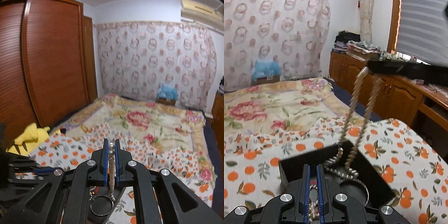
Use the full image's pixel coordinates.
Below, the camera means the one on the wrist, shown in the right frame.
What's the distance to the black jewelry box at (371, 173) from the camera position? Tell me briefly.
Close to 21.3 cm.
Determine the distance from the wooden dresser at (397, 97) to the floral quilt at (256, 108). Tell me briefly.
Somewhere around 126.2 cm.
I'd like the distance from the camera to point (303, 7). Answer in a sentence.
I'd estimate 158.7 cm.
Estimate the camera's range to the orange-print cloth at (230, 180). Tell me briefly.
Depth: 18.6 cm.
From where this photo was taken, how far away is point (354, 82)? Tell me briefly.
Somewhere near 189.4 cm.
